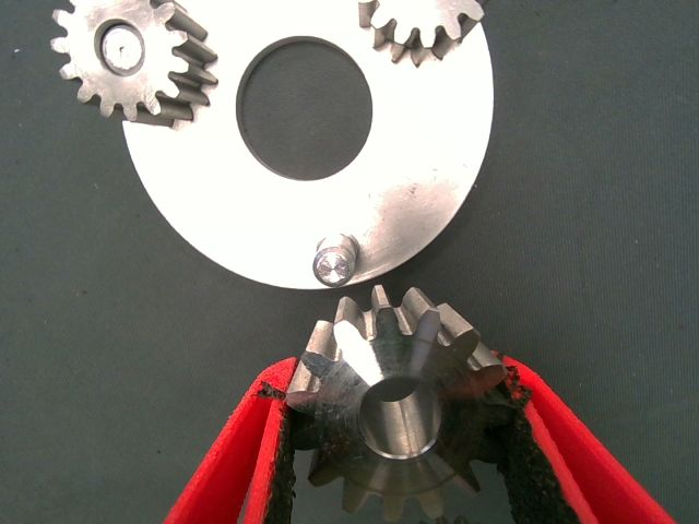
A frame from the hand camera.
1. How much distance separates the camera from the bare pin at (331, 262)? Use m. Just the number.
0.15
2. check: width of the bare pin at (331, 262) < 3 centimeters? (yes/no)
yes
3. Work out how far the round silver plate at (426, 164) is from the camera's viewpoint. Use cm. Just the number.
16
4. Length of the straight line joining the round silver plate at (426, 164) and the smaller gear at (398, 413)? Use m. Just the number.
0.10
